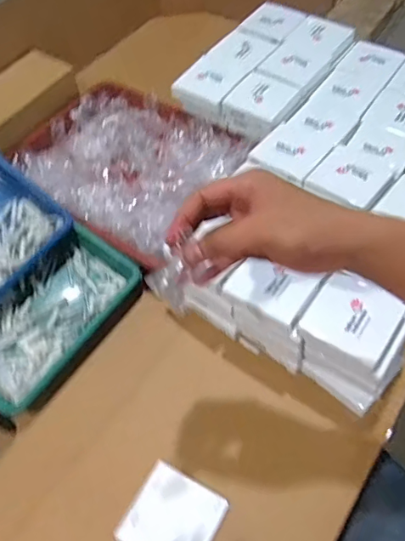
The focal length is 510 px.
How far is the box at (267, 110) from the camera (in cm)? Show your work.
Endpoints: (281, 81), (231, 131)
Real span ≈ 10.6 cm
Apparent span = √((281 - 231)² + (131 - 81)²) = 71 px
Distance = focal length × real span / apparent span = 510 × 10.6 / 71 = 76.1 cm
